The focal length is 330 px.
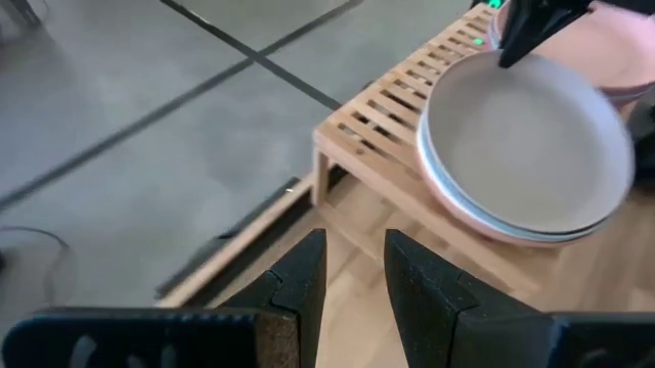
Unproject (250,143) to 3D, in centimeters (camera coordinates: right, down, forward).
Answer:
(-40.3, -22.1, 168.7)

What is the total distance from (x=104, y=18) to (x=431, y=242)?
275.1 centimetres

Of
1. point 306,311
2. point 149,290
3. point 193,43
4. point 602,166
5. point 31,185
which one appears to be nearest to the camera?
point 306,311

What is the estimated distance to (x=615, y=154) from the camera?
0.974ft

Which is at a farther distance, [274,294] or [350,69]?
[350,69]

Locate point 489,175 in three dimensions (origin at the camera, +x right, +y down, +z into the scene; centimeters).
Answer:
(14.3, -1.1, 29.6)

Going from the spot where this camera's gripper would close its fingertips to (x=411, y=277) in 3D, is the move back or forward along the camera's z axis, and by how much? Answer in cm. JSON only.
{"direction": "back", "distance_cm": 3.0}

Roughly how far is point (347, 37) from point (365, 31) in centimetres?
15.9

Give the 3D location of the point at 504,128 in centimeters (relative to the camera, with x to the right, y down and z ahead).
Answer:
(17.0, -5.7, 32.1)

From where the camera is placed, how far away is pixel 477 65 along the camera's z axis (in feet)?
1.087

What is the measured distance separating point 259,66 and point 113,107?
84.7 centimetres

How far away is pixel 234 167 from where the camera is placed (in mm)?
1596

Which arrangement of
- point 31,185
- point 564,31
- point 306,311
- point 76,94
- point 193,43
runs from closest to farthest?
point 306,311 → point 564,31 → point 31,185 → point 76,94 → point 193,43

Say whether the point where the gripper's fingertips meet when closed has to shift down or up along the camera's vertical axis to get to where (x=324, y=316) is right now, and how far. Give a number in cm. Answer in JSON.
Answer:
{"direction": "down", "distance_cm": 14.0}

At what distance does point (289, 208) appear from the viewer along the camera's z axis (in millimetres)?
476

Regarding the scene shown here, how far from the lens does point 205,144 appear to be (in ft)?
5.464

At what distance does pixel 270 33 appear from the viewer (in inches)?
89.49

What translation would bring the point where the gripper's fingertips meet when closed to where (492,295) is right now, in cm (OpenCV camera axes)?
(2.2, 0.2, -4.5)

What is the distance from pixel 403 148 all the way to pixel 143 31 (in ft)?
8.171

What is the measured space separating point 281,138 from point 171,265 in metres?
0.794

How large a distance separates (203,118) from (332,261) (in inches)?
61.55

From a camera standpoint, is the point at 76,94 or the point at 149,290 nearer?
the point at 149,290

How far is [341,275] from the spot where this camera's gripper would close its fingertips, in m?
0.341

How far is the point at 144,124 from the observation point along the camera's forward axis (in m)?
1.723

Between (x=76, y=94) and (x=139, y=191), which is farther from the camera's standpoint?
(x=76, y=94)

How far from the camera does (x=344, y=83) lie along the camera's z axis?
200.1cm

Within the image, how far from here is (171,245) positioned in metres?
1.348
